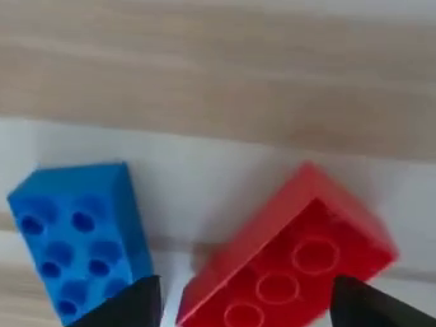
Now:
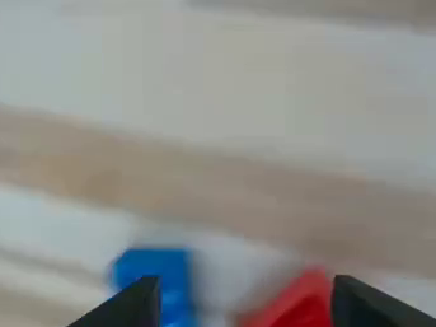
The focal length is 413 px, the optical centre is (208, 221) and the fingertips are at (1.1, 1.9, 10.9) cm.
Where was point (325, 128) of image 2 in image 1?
out of view
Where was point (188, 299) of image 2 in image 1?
[134, 233]
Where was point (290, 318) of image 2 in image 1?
[281, 242]
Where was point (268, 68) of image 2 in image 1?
out of view
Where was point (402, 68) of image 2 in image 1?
out of view
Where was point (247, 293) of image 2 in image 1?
[215, 212]
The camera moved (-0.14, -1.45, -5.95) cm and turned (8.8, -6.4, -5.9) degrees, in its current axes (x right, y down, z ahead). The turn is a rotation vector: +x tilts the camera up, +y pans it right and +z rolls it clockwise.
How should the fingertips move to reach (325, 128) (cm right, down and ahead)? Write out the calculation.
Same point in image 1: out of view, so can't triangulate
Depth: about 15.7 cm
Right of the camera = (x - centre x) * depth / focal length = (325 - 208) * 15.7 / 413 = 4.4 cm
Down from the camera = (y - centre y) * depth / focal length = (128 - 221) * 15.7 / 413 = -3.5 cm
From the fingertips = (right, down, depth) - fingertips = (4.4, -3.5, 15.7) - (1.1, 1.9, 10.9) = (3.3, -5.4, 4.8) cm
Between the fingers? no
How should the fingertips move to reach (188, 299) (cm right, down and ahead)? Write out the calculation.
Same point in image 1: (134, 233)
Lens distortion: small
With the camera's turn undone = (134, 233) rotated by (-8.8, 6.4, 5.9) degrees = (176, 291)
Shift in x = 176 - 188 = -12 px
Pixels from centre = 176 - 208 = -32 px
Depth = (focal length * move right - pixels from centre * move ahead) / shift = (413 * (-0.14) - (-32) * (-5.95)) / (-12) = (-57.82 - 190.4) / (-12) = -248.22 / (-12) = 20.7 cm
Right of the camera = (x - centre x) * depth / focal length = (188 - 208) * 20.7 / 413 = -1.0 cm
Down from the camera = (y - centre y) * depth / focal length = (299 - 221) * 20.7 / 413 = 3.9 cm
From the fingertips = (right, down, depth) - fingertips = (-1.0, 3.9, 20.7) - (1.1, 1.9, 10.9) = (-2.1, 2.0, 9.8) cm
Between the fingers? no
